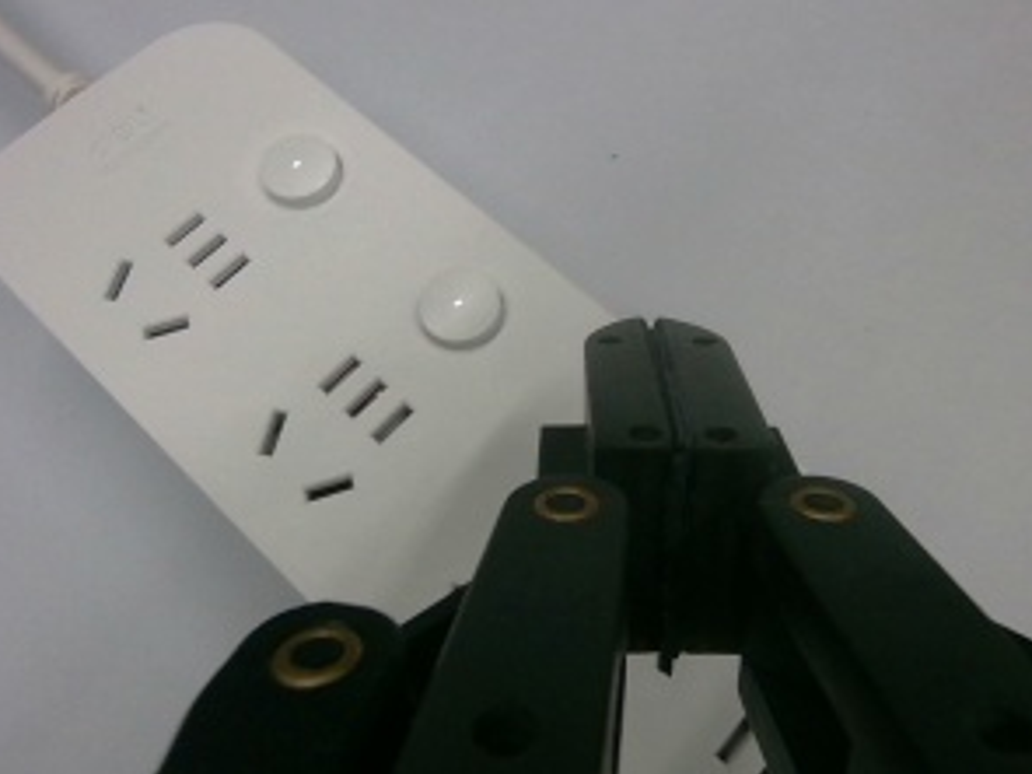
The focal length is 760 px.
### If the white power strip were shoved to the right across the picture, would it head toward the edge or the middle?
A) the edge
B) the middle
B) the middle

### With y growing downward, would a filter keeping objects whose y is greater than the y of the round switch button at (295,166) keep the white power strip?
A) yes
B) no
A) yes

